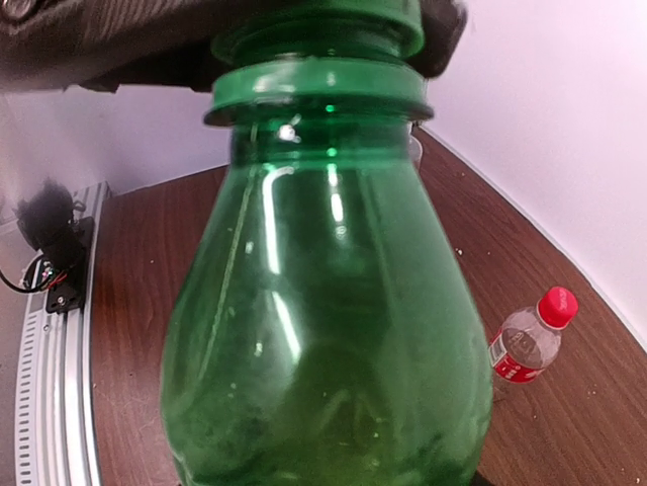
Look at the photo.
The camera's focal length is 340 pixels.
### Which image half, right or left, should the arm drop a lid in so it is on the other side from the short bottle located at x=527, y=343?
Left

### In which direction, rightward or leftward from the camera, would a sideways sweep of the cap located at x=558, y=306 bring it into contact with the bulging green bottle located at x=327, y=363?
Leftward

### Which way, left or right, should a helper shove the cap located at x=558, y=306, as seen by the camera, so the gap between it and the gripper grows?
Right

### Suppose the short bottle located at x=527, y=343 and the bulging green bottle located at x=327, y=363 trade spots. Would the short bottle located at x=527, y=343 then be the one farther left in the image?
Yes

